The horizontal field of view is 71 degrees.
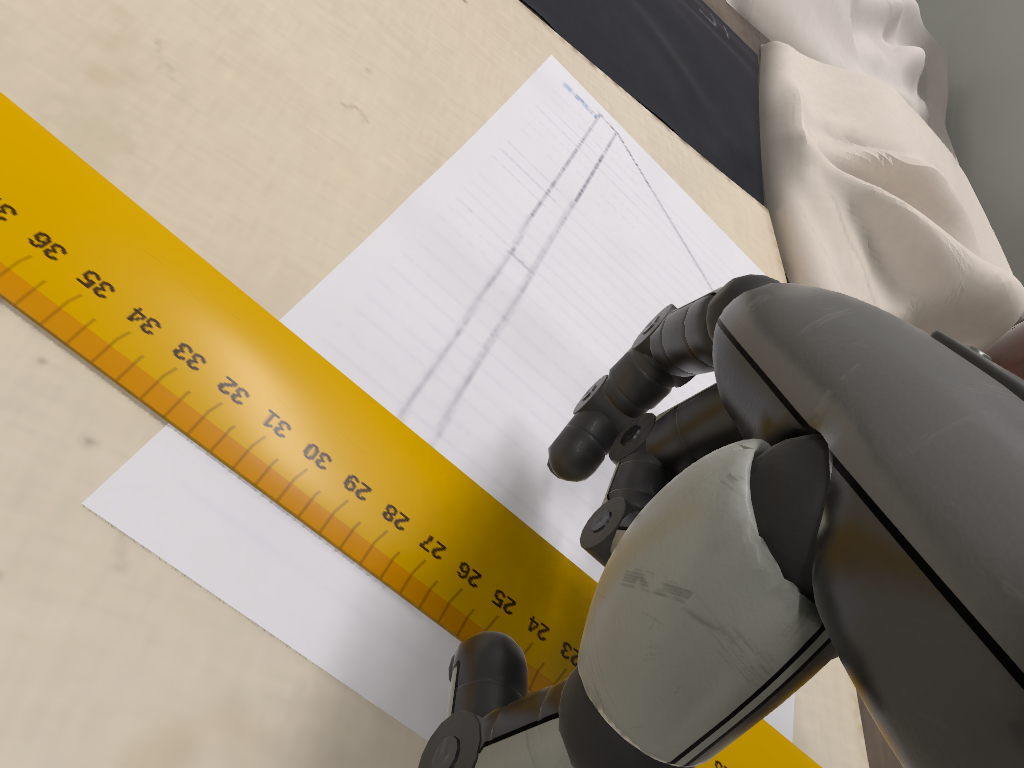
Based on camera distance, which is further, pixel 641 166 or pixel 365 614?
pixel 641 166

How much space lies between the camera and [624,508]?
0.436 ft

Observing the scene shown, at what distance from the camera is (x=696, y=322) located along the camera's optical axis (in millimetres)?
125

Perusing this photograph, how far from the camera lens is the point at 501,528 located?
0.528 feet

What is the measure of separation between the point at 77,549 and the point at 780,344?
4.28 inches

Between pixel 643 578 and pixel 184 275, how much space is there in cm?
10.9

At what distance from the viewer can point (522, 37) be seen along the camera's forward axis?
0.281 m

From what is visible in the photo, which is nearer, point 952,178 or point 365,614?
point 365,614

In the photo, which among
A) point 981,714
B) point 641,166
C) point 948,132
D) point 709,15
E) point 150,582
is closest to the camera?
point 981,714

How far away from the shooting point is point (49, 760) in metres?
0.099

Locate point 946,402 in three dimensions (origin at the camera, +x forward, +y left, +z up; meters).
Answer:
(0.068, -0.041, -0.002)

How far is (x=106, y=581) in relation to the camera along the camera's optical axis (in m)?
0.112

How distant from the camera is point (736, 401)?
3.72 inches

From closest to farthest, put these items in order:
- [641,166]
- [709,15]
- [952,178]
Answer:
[641,166] → [709,15] → [952,178]

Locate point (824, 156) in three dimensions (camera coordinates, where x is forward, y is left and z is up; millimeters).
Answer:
(365, -159, 116)

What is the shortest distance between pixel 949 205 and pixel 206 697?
1.524 ft

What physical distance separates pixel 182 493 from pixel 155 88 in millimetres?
96

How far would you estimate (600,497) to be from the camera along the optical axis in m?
0.190

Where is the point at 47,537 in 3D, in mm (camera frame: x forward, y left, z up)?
(110, 72, -24)

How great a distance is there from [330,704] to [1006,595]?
4.23 inches

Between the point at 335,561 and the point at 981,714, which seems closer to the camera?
the point at 981,714

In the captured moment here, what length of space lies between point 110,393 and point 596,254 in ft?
0.524

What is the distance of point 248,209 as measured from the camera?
16.2cm
